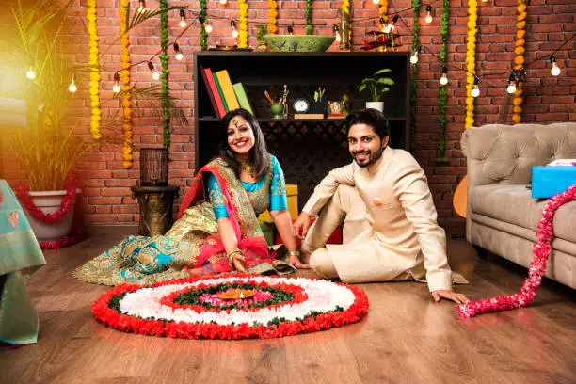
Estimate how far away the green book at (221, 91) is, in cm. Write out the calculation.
Endpoints: (213, 73), (228, 111)
Physical size ≈ 30.1 cm
Size in pixels = √((228 - 213)² + (111 - 73)²) = 41 px
Focal length ≈ 590 px
Distance from the camera = focal length × physical size / size in pixels = 590 × 30.1 / 41 = 433.1 cm
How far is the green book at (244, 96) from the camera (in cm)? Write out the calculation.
Endpoints: (239, 82), (253, 115)
Physical size ≈ 26.2 cm
Size in pixels = √((253 - 239)² + (115 - 82)²) = 36 px
Distance from the camera = focal length × physical size / size in pixels = 590 × 26.2 / 36 = 429.4 cm
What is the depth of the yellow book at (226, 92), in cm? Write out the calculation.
Endpoints: (220, 70), (234, 109)
Physical size ≈ 30.5 cm
Size in pixels = √((234 - 220)² + (109 - 70)²) = 41 px
Distance from the camera = focal length × physical size / size in pixels = 590 × 30.5 / 41 = 438.9 cm
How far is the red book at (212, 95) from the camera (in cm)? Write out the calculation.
Endpoints: (203, 67), (221, 118)
Physical size ≈ 39.6 cm
Size in pixels = √((221 - 203)² + (118 - 67)²) = 54 px
Distance from the camera = focal length × physical size / size in pixels = 590 × 39.6 / 54 = 432.7 cm
